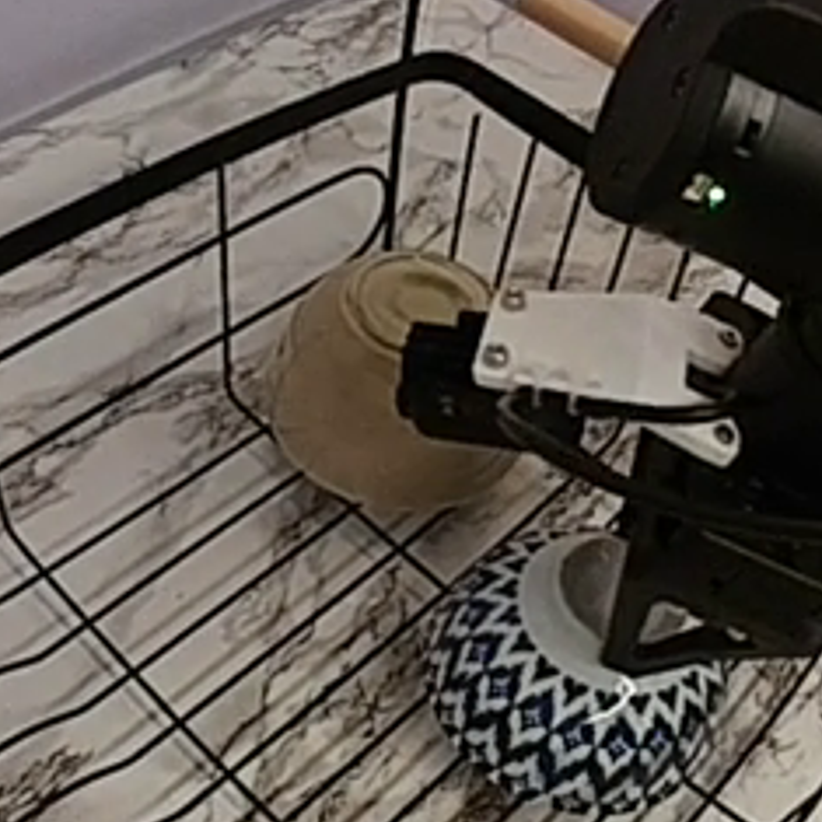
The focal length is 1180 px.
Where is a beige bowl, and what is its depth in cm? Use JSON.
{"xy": [334, 421], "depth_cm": 46.1}
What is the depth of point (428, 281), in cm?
48.2
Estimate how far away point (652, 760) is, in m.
0.38
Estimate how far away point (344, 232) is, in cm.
62.5
